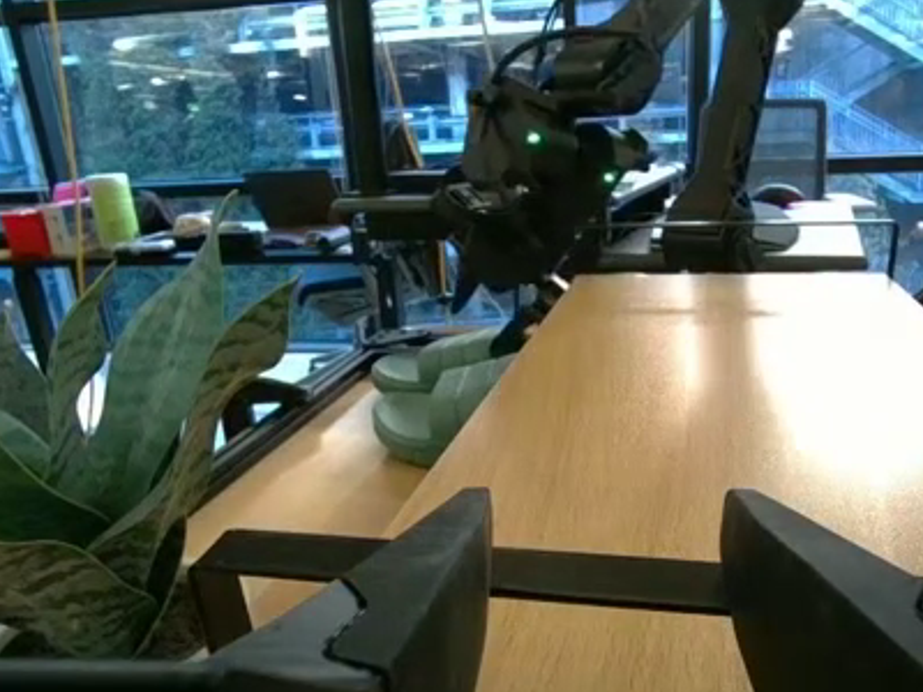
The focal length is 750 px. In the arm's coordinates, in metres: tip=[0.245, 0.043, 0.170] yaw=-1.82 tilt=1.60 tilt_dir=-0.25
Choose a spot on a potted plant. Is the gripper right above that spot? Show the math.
Potted plant: pixel (21, 510)
Spot straight below the gripper: below the image
Gap right in the image ≈ -0.170 m
Gap up in the image ≈ 0.102 m
Image right, in the arm's axes = (cos(yaw), sin(yaw)) = (cos(-1.82), sin(-1.82)) = (-0.247, -0.969)
Image up, in the arm's axes = (-sin(yaw), cos(yaw)) = (0.969, -0.247)
Move = gap right × image right + gap up × image up = -0.170 × (-0.247, -0.969) + 0.102 × (0.969, -0.247) = (0.141, 0.140) m
New position = tip + move = (0.245, 0.043) + (0.141, 0.140) = (0.386, 0.183) m
Distance to move = √(0.141² + 0.140²) = 0.199 m
Lined up (within 0.02 m)? 0.199 ≥ 0.02, so no
